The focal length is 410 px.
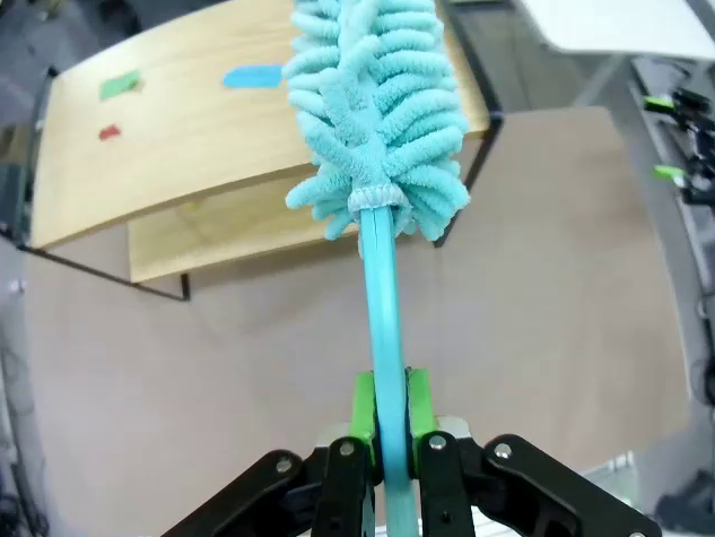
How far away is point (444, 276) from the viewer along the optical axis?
597 millimetres

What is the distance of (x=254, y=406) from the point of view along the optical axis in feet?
1.88

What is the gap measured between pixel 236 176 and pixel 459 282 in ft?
1.33

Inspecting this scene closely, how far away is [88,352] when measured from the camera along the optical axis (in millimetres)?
603

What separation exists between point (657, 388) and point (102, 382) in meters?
0.95

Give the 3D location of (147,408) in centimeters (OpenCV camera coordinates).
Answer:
(-34.2, 22.6, 58.0)

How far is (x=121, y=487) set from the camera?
55.4cm

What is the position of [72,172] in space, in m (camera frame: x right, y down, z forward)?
(-0.247, -0.084, 0.289)

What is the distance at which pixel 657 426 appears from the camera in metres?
0.53

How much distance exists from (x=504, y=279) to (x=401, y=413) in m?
0.52

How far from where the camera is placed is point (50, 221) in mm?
281

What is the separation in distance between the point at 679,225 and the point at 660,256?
139.1 cm

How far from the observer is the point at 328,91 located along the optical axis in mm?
112

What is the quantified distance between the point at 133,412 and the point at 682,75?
2640 millimetres

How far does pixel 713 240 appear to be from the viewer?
58.56 inches

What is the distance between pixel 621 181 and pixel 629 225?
82 millimetres

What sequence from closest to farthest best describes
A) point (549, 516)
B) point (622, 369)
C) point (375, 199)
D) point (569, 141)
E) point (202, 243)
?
point (549, 516), point (375, 199), point (202, 243), point (622, 369), point (569, 141)

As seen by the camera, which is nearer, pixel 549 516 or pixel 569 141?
pixel 549 516

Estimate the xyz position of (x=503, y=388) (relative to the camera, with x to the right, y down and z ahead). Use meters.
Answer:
(0.214, 0.175, 0.559)

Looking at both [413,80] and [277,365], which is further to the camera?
[277,365]

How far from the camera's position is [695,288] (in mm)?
1463

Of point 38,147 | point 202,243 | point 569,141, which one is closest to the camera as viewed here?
point 38,147

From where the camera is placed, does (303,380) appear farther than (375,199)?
Yes
